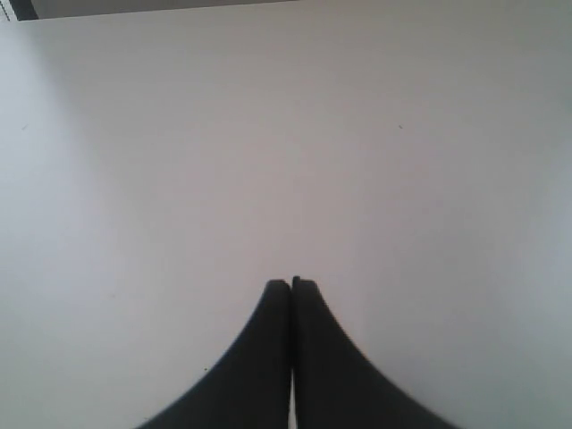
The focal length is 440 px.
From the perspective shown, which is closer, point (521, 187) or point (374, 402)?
point (374, 402)

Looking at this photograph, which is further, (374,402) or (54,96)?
(54,96)

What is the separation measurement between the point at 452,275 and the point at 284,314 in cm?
21.4

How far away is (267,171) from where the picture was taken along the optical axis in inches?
14.53

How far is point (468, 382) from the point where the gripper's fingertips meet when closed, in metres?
0.156

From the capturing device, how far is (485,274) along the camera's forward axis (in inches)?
10.97

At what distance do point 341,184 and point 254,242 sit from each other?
0.297ft

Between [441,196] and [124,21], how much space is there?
20.61 inches

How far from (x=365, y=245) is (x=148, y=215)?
0.534ft

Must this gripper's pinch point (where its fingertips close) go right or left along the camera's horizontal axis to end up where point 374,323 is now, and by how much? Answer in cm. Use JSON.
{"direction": "right", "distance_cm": 5.0}

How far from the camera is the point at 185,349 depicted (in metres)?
0.249

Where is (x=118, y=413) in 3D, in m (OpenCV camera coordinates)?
(-0.084, 0.110, 0.224)

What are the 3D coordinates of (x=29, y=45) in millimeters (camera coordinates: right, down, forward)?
(-336, -197, 585)

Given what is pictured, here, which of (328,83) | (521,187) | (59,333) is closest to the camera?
(59,333)

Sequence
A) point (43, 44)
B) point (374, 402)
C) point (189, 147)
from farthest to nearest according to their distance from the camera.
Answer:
point (43, 44) > point (189, 147) > point (374, 402)

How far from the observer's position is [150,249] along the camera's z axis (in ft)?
1.010

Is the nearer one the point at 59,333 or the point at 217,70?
the point at 59,333

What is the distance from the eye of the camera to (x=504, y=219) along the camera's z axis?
1.031ft

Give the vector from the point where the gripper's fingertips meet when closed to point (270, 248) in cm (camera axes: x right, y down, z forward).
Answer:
(-1.1, 0.5, 18.4)

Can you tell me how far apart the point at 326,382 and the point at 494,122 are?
0.392m

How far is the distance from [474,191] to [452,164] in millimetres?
35

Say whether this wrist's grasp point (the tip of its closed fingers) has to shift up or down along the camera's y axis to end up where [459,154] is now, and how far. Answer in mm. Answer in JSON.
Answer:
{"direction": "up", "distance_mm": 66}

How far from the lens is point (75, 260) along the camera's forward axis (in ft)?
0.998

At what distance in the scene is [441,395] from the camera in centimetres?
22.3

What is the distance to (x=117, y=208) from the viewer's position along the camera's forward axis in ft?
1.125

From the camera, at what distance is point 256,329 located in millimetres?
90

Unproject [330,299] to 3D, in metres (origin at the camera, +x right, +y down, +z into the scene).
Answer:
(0.028, 0.064, 0.269)
